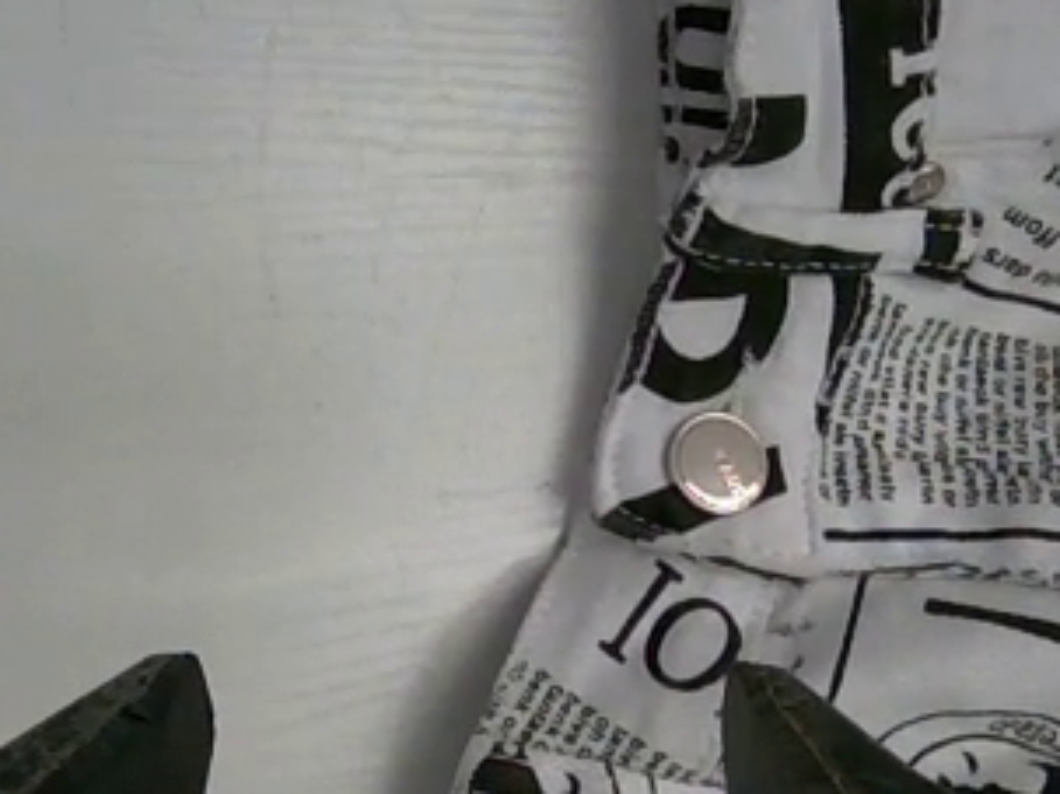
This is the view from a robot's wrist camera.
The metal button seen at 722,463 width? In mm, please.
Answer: 18 mm
